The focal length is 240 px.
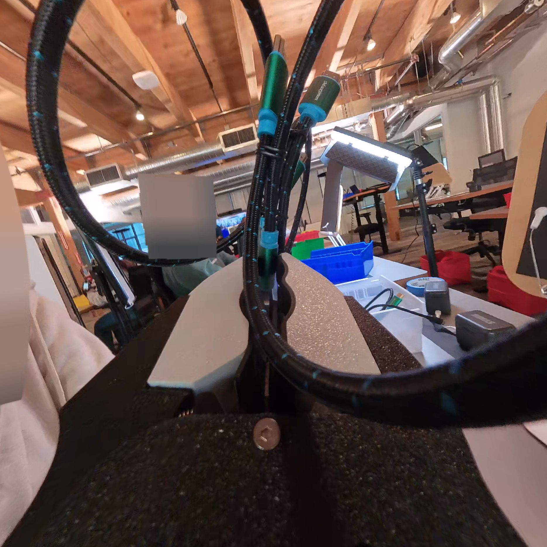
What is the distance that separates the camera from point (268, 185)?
10.4cm

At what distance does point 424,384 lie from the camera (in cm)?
4.0

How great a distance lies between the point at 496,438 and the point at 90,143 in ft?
19.478

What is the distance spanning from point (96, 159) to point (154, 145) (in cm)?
117.1

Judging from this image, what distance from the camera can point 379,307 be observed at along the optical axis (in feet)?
1.940

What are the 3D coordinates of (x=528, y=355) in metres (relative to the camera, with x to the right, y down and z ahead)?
(0.033, 0.011, 0.031)

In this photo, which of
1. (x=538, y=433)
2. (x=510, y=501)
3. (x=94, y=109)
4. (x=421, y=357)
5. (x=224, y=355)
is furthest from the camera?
(x=94, y=109)

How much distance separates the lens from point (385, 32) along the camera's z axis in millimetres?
3635

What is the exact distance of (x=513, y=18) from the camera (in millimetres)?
3044

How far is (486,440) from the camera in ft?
0.898

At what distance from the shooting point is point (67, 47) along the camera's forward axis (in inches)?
101.13

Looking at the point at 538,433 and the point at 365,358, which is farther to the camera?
the point at 538,433

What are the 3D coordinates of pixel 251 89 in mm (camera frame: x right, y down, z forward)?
(-334, -2788, 3543)

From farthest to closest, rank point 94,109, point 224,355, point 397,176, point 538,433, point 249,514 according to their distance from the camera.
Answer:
1. point 94,109
2. point 397,176
3. point 538,433
4. point 224,355
5. point 249,514

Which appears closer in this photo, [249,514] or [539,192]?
[249,514]

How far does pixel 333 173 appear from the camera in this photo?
3.871ft

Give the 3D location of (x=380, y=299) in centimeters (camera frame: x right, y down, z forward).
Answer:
(27.7, 6.8, 61.0)

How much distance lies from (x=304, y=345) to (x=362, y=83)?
240.60 inches

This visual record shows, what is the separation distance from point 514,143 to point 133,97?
651.7 centimetres

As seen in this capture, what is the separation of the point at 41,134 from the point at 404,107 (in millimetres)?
5679

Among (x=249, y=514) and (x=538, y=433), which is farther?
(x=538, y=433)

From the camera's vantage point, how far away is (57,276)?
64.6 centimetres

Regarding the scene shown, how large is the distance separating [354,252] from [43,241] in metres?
1.053
